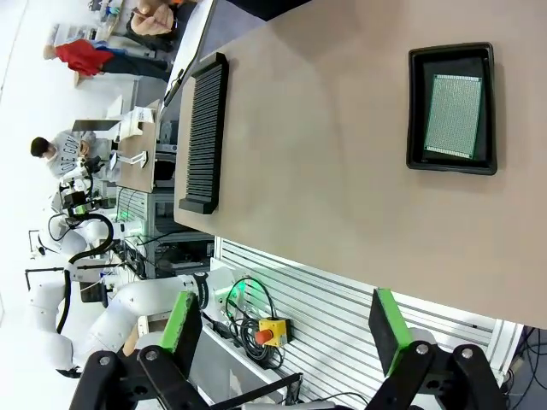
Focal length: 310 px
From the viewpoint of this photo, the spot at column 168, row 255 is 261.0 cm away.
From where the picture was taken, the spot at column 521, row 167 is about 31.4 cm away.
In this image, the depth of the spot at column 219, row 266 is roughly 115.5 cm.
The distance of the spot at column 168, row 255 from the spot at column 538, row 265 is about 267.2 cm.
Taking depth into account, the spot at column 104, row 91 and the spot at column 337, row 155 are 467.5 cm apart.
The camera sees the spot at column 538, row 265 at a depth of 29.3 cm.
